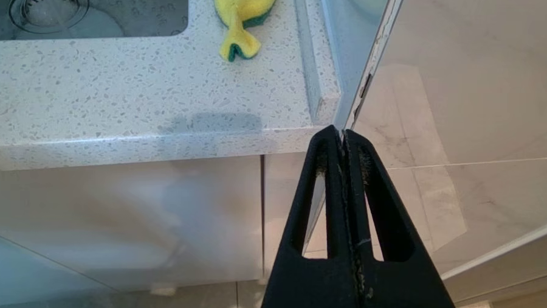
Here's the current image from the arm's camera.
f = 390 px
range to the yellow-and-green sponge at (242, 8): 342 mm.
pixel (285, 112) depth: 319 mm.
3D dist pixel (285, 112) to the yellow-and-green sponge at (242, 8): 101 mm.
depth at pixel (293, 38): 352 mm.
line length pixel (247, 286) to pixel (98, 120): 924 mm.
